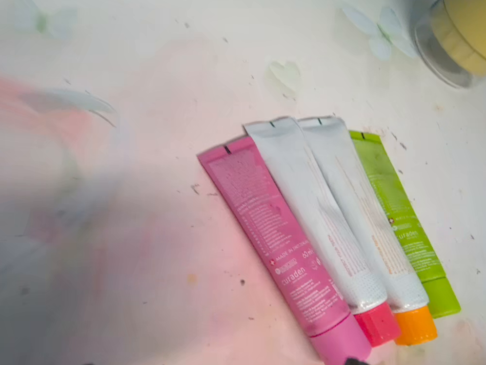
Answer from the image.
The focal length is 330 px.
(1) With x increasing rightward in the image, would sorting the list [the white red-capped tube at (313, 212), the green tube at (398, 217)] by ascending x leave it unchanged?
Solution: Yes
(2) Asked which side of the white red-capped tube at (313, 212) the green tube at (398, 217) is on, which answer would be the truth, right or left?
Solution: Right
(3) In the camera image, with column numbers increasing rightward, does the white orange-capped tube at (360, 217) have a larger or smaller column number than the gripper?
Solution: Larger
